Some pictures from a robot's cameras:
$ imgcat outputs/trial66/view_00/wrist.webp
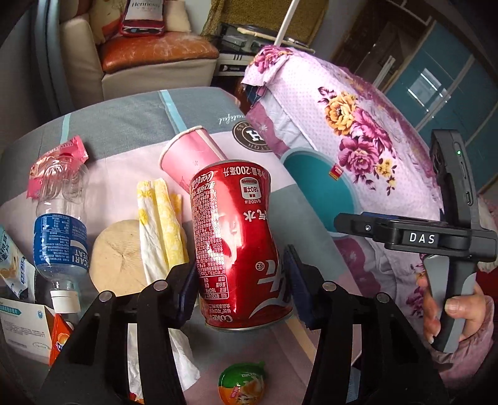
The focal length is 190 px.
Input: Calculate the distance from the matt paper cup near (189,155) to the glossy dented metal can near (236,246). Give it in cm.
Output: 12.9 centimeters
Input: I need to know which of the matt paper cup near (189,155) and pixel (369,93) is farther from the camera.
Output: pixel (369,93)
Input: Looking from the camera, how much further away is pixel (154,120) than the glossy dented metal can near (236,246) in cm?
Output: 18.6 centimeters
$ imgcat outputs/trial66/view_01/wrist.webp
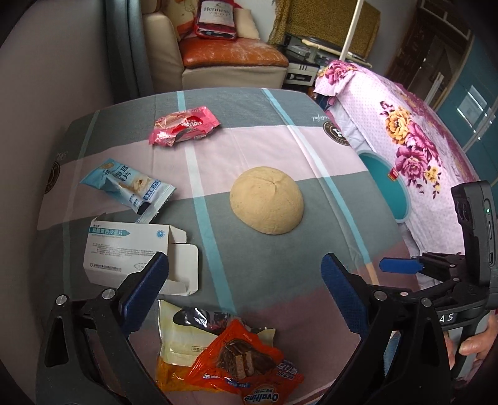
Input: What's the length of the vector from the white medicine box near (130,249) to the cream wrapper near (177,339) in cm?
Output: 10.6 centimeters
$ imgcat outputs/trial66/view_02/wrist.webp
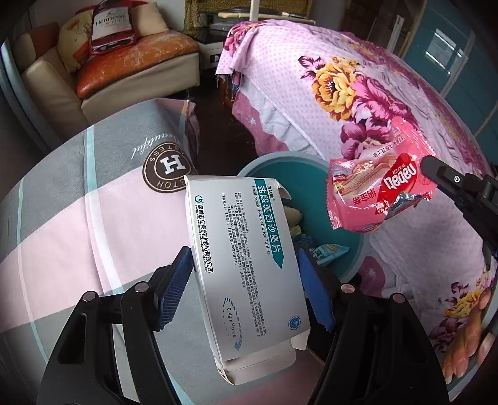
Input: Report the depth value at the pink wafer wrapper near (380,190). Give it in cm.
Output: 12.4 centimeters
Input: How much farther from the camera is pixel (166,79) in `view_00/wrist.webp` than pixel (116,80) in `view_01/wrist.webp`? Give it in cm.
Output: 14.5 centimeters
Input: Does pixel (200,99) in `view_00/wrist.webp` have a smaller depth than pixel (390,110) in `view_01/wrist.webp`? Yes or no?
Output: yes
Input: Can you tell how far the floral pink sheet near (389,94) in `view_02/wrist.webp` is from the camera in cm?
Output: 25.3 centimeters
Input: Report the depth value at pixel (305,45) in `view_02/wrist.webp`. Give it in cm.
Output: 31.2 centimeters
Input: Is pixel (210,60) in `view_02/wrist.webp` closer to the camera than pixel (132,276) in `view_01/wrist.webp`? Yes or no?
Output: no
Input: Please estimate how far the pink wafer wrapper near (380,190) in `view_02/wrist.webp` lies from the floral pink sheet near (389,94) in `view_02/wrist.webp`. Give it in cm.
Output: 30.9 centimeters
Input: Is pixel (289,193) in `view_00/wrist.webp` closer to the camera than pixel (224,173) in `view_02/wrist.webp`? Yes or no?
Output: yes
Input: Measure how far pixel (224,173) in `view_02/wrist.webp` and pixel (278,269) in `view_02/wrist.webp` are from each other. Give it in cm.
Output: 75.0 centimeters
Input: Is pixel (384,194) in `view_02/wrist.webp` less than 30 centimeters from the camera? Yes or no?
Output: yes
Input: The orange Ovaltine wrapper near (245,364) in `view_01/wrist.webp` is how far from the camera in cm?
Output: 11.3 centimeters
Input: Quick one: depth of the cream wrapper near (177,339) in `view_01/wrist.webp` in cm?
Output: 13.8 centimeters
